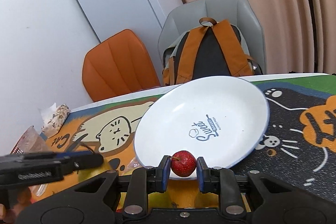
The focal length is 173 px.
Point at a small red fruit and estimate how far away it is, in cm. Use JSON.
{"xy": [183, 165], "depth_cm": 13.2}
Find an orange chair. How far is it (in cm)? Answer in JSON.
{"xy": [119, 65], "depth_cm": 100.8}
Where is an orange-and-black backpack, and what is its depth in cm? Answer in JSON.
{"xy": [212, 55], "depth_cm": 57.1}
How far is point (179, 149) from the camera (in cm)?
26.2
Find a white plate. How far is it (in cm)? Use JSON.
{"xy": [203, 125], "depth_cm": 28.1}
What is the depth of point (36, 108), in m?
0.674
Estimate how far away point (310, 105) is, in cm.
22.8
